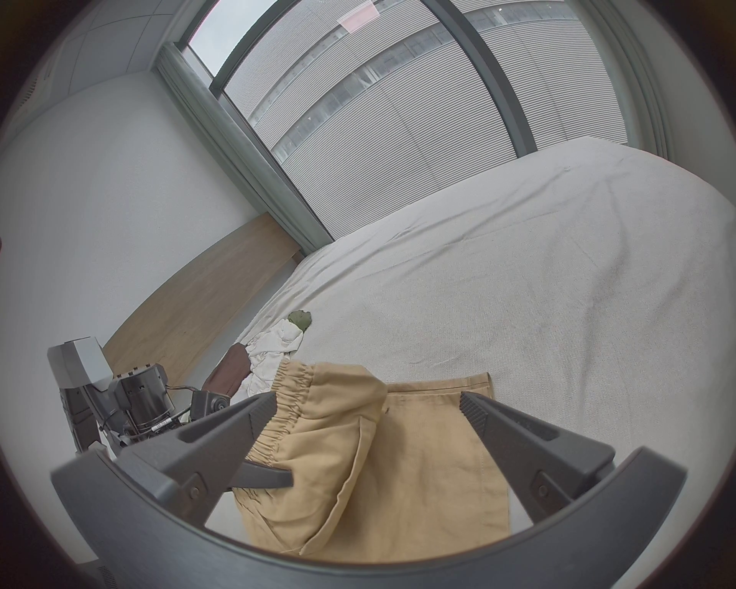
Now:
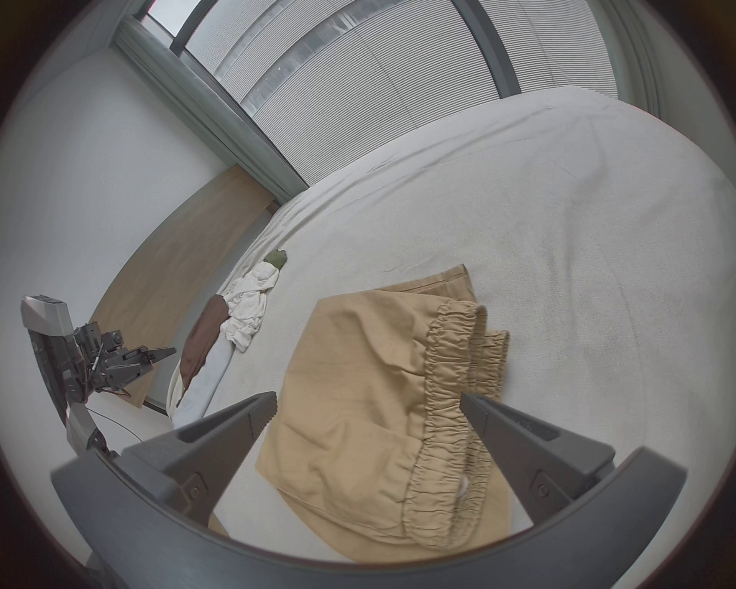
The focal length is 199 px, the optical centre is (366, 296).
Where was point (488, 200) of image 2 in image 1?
[513, 293]
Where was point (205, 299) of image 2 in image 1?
[226, 345]
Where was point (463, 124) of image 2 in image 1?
[485, 190]
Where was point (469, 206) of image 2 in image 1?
[494, 298]
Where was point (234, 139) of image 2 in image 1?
[266, 189]
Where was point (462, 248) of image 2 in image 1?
[487, 350]
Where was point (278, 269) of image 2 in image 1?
[303, 332]
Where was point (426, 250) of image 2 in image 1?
[452, 347]
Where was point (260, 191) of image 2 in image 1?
[287, 241]
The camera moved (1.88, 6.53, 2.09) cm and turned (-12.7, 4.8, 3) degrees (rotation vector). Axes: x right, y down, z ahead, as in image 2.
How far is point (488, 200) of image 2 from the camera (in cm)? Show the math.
Same point in image 1: (513, 293)
Lens distortion: too large to triangulate
Depth by eye ≈ 24.1 cm
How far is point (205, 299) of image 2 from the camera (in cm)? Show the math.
Same point in image 1: (226, 345)
Lens distortion: too large to triangulate
Depth by eye ≈ 86.6 cm
